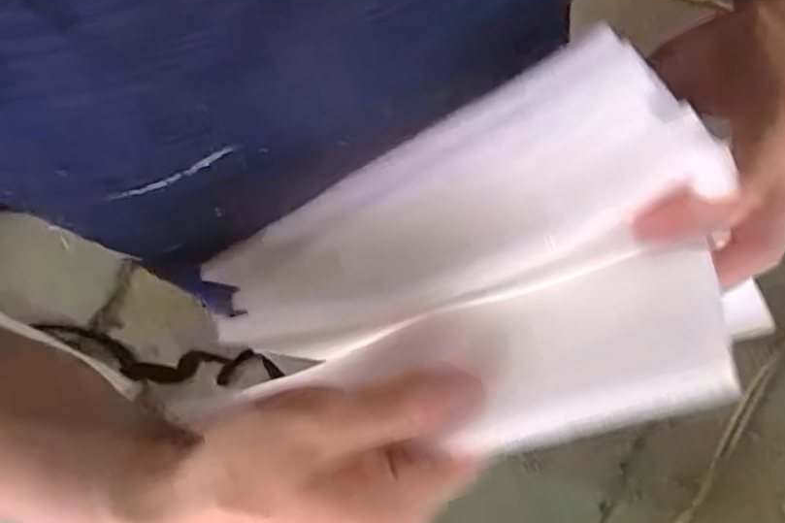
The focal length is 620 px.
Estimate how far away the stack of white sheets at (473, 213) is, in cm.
26.4
